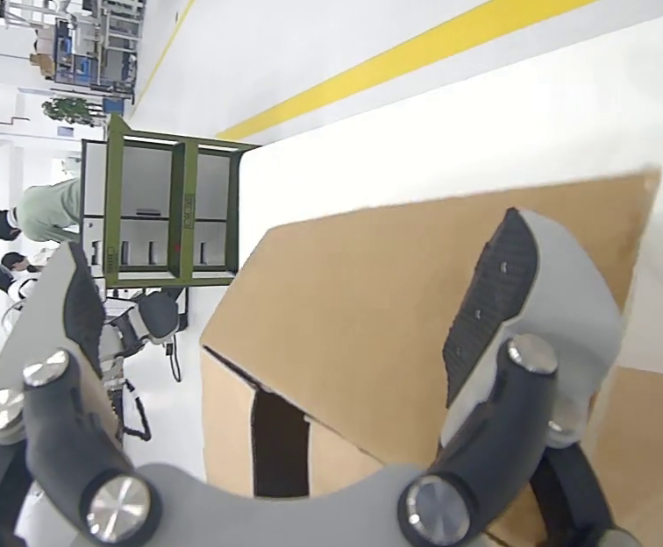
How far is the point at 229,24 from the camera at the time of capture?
244.4 cm

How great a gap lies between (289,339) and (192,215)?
161.4 centimetres

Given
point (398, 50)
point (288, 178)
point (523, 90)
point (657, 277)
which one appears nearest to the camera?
point (657, 277)

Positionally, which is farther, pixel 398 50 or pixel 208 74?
pixel 208 74

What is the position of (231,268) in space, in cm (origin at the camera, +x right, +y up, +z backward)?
(-50.2, 2.1, -200.5)

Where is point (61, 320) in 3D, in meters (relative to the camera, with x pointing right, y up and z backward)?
(-0.058, -0.010, -0.086)

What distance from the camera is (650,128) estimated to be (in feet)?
0.660

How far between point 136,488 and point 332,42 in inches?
67.41

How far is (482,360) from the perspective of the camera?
0.081 meters

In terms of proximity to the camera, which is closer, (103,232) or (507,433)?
(507,433)

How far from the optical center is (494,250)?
95mm

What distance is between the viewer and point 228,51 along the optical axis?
8.182ft

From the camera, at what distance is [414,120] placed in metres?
0.345

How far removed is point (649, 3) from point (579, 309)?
3.027 feet

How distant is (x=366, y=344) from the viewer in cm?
17.4

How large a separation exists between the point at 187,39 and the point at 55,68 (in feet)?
11.512

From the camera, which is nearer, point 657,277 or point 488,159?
point 657,277

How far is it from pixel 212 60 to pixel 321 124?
1.721 meters

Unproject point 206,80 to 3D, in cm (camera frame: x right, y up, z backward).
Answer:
(-95.2, 143.5, -291.1)

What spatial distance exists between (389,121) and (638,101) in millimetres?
204

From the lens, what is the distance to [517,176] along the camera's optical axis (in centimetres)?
26.8

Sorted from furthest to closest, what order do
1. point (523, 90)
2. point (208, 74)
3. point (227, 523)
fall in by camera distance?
point (208, 74)
point (523, 90)
point (227, 523)

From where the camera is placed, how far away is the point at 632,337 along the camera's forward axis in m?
0.221
